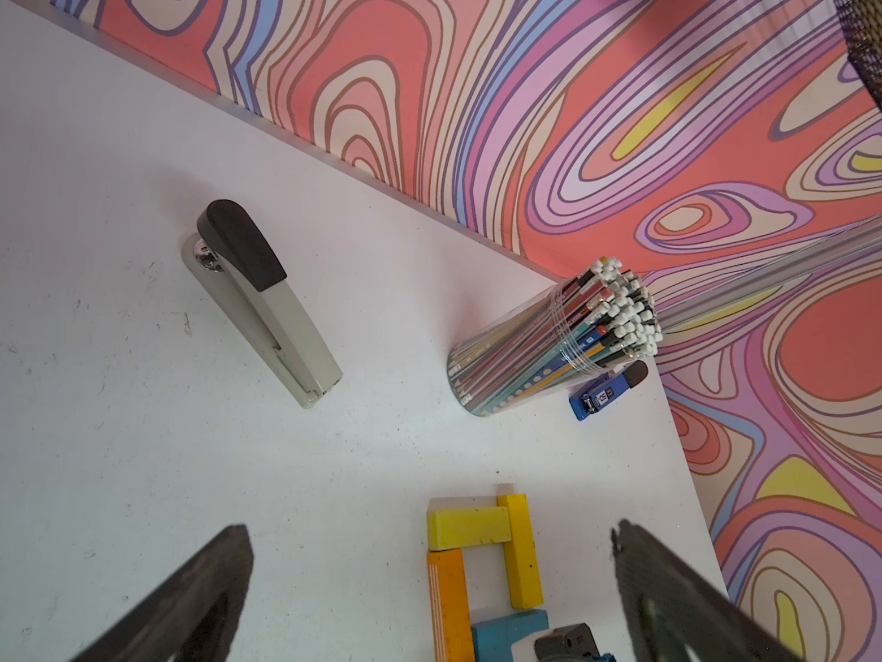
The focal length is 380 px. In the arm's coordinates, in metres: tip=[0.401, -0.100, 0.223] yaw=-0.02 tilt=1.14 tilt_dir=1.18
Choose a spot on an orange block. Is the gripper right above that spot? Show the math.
Orange block: pixel (455, 657)
Spot straight below the gripper: (227, 565)
Error right in the picture ≈ 0.171 m
Error up in the picture ≈ -0.056 m
Picture right, in the arm's axes = (cos(yaw), sin(yaw)) = (cos(-0.02), sin(-0.02)) = (1.000, -0.020)
Picture up, in the arm's axes = (-sin(yaw), cos(yaw)) = (0.020, 1.000)
Move = error right × picture right + error up × picture up = 0.171 × (1.000, -0.020) + (-0.056) × (0.020, 1.000) = (0.170, -0.059) m
New position = tip + move = (0.401, -0.100) + (0.170, -0.059) = (0.571, -0.159) m
Length of the move = √(0.170² + (-0.059)²) = 0.180 m
Lined up (within 0.02 m)? 0.180 ≥ 0.02, so no
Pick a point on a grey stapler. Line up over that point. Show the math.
Grey stapler: pixel (229, 257)
Spot straight below the gripper: (227, 565)
Error right in the picture ≈ -0.053 m
Error up in the picture ≈ 0.166 m
Picture right, in the arm's axes = (cos(yaw), sin(yaw)) = (cos(-0.02), sin(-0.02)) = (1.000, -0.020)
Picture up, in the arm's axes = (-sin(yaw), cos(yaw)) = (0.020, 1.000)
Move = error right × picture right + error up × picture up = -0.053 × (1.000, -0.020) + 0.166 × (0.020, 1.000) = (-0.050, 0.167) m
New position = tip + move = (0.401, -0.100) + (-0.050, 0.167) = (0.351, 0.067) m
Length of the move = √((-0.050)² + 0.167²) = 0.174 m
Lined up already (within 0.02 m)? 0.174 ≥ 0.02, so no
